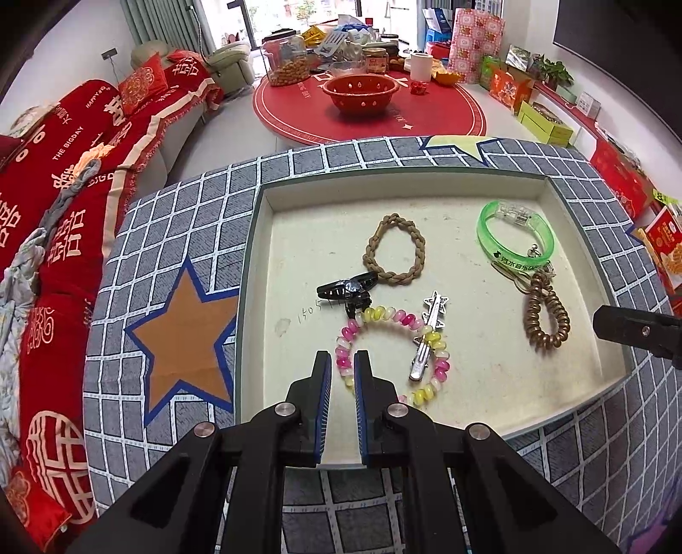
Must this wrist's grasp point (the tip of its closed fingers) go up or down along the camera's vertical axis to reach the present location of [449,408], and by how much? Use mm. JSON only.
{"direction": "down", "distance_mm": 40}

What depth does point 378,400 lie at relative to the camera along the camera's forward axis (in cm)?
8.4

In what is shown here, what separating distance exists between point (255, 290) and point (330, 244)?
0.070 meters

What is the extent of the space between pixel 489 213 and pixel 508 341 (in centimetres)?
11.4

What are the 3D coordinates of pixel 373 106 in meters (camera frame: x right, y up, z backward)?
(0.065, 0.414, -0.480)

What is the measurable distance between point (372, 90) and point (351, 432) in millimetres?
730

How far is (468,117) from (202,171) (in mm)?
1325

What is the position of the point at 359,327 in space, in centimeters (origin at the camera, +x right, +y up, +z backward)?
(1.0, -2.3, -17.1)

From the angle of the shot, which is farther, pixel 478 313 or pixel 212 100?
pixel 212 100

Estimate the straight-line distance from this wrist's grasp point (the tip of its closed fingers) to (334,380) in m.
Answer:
0.040

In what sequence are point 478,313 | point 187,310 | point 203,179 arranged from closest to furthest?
point 478,313 < point 187,310 < point 203,179

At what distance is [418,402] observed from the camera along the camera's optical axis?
0.473ft

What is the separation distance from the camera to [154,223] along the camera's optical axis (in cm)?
25.9

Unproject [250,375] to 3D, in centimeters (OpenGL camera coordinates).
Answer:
(-5.9, -5.3, -15.3)

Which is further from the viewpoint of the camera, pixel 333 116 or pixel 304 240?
pixel 333 116

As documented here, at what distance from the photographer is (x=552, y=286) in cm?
17.6

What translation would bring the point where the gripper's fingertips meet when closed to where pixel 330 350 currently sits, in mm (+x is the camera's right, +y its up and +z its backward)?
(-9, -4, -41)

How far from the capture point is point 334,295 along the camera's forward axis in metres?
0.178

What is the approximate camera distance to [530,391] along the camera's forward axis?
14.3 centimetres

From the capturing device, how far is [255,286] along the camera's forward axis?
0.593 ft

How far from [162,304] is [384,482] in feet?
0.769

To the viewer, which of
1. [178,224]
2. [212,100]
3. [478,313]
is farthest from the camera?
[212,100]

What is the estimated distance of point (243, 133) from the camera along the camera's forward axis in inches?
52.89

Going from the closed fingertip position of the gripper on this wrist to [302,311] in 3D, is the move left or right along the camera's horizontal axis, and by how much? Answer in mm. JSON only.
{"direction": "left", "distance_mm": 29}

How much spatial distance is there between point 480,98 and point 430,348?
2232 millimetres

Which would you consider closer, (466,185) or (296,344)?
(296,344)

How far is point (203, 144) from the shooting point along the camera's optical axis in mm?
1359
